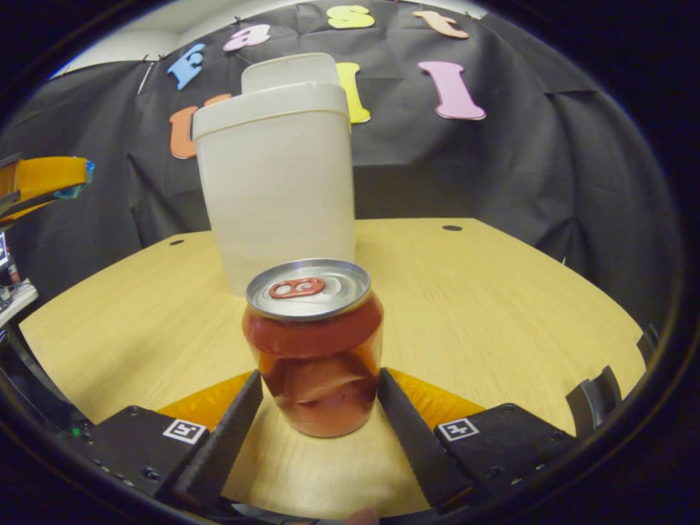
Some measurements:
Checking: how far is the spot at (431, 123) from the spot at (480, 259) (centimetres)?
50.0 centimetres

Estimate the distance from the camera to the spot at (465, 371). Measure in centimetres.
16.7 centimetres

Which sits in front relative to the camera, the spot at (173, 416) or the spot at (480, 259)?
The spot at (173, 416)

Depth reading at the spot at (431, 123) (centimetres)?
57.9 centimetres

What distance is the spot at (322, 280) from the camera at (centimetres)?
11.3 centimetres

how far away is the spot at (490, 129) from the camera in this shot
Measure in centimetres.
53.8 centimetres

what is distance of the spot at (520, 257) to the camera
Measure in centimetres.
38.7 centimetres

